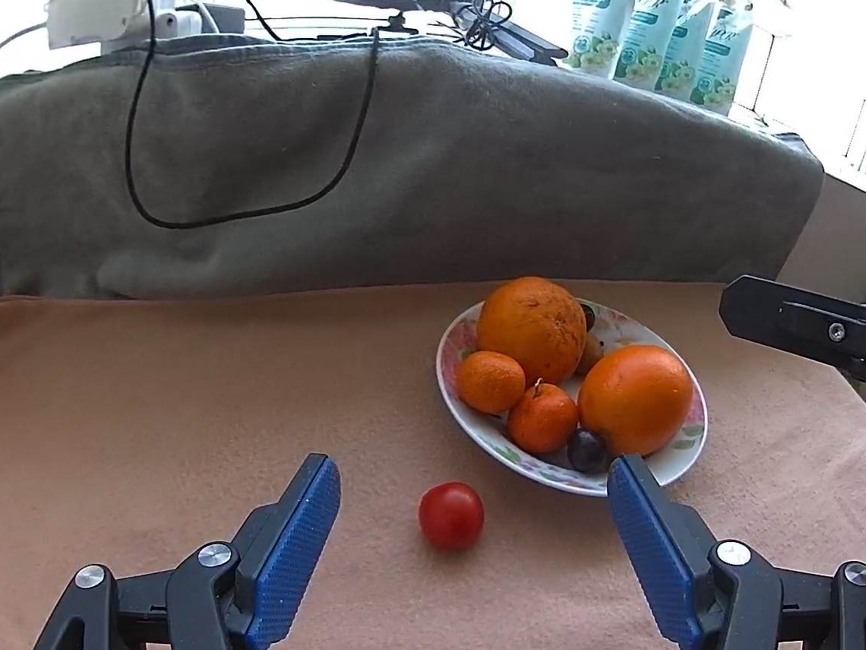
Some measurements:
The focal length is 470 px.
To set a sponge in the opposite half of the image from the part of the flowered white plate at [616, 328], should the robot put it in the right or left half?
left
Suppose a depth sensor read the cherry tomato at [451, 510] as exactly as far away as the grey blanket-covered backrest at [489, 167], and the reading for the grey blanket-covered backrest at [489, 167] was accurate. Was the reading for the cherry tomato at [451, 510] too low or too high?
too high
Which of the cherry tomato at [451, 510] or the grey blanket-covered backrest at [489, 167] could the wrist camera touch with a shorter straight move?
the cherry tomato
